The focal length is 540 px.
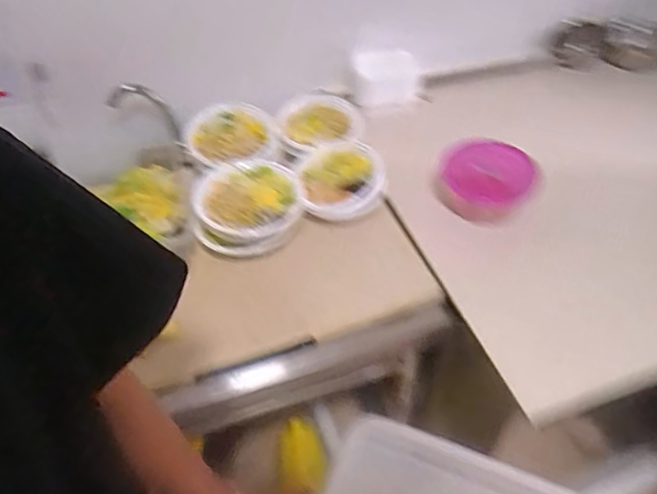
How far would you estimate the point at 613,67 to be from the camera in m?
1.248

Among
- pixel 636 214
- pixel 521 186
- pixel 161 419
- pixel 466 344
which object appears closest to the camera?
pixel 161 419

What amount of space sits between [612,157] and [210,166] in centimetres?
77.2

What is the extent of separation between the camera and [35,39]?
89.0 cm

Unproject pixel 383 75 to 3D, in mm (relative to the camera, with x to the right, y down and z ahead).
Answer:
(113, -354, 1105)

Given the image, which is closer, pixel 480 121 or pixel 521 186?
pixel 521 186

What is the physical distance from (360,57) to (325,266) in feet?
1.632

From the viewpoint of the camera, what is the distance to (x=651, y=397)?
121.8 centimetres

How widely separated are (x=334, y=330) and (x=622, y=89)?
2.820 feet

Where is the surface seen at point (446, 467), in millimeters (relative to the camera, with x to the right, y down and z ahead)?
(61, 115, 282)

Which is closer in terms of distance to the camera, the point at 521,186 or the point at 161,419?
the point at 161,419

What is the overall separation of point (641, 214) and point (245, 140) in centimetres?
74.4

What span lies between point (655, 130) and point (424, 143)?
466 mm

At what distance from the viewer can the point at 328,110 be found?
40.92 inches

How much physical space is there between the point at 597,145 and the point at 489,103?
0.229m

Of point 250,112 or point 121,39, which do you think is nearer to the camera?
point 121,39

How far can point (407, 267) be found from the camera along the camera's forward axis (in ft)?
2.762

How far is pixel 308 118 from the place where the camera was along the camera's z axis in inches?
40.88

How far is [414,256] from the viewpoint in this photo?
0.857 meters

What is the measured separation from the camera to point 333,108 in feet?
3.448

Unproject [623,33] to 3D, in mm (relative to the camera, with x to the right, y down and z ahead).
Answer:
(673, -487, 1206)

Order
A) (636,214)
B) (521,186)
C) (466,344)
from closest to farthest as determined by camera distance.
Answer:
(466,344), (521,186), (636,214)

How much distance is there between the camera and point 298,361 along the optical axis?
2.512 feet
